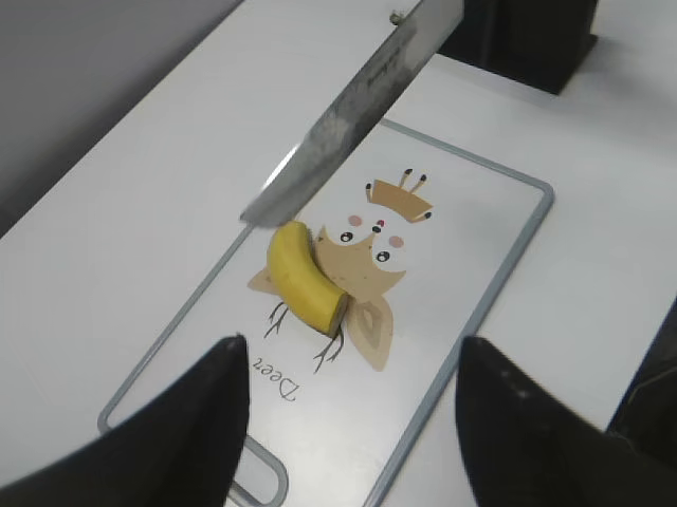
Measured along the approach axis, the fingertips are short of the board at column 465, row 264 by two hundred seventy-four millimetres.
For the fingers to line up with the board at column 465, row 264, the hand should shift ninety-three millimetres right.
